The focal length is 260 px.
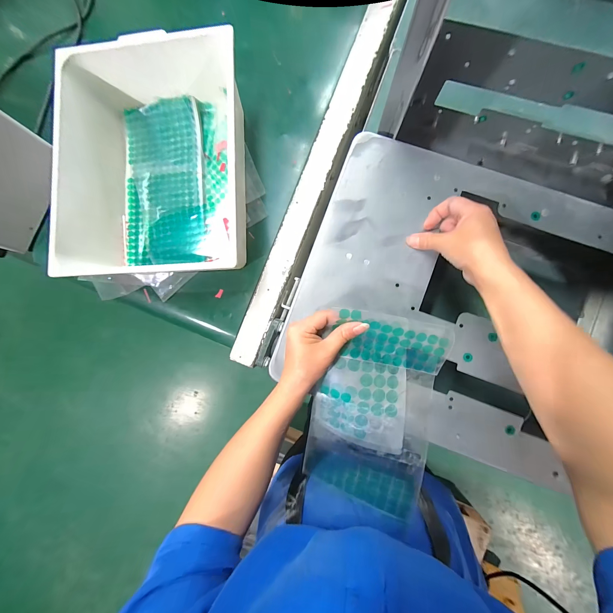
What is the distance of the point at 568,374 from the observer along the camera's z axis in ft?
0.675

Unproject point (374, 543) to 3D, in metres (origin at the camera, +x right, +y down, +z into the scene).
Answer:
(0.065, 0.226, 0.247)

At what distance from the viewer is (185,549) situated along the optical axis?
0.239 metres

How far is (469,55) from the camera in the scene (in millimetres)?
342

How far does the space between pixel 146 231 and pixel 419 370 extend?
0.503 metres

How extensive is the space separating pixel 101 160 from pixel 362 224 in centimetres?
46.6

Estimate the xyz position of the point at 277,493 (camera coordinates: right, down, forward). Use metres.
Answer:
(-0.048, 0.311, 0.429)

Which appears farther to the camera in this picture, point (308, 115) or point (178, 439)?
point (178, 439)

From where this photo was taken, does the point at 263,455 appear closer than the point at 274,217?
Yes

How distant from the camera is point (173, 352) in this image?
1858 millimetres

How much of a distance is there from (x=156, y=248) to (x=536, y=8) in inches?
33.08

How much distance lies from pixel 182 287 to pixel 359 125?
471mm

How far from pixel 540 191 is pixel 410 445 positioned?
35.3cm

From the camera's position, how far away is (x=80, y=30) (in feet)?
1.749

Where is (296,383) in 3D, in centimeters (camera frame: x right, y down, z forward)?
(-1.0, 8.2, 27.3)

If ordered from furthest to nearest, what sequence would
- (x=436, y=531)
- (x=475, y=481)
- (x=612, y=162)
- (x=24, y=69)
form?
(x=475, y=481)
(x=24, y=69)
(x=612, y=162)
(x=436, y=531)

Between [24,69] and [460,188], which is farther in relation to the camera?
[24,69]

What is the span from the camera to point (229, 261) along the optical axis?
355mm

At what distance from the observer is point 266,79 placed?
1.587 feet

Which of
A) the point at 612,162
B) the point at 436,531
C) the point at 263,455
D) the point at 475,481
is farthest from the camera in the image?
the point at 475,481

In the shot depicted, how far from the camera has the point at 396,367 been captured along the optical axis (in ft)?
0.984

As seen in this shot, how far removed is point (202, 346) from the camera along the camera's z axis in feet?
6.287

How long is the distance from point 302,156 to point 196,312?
347mm
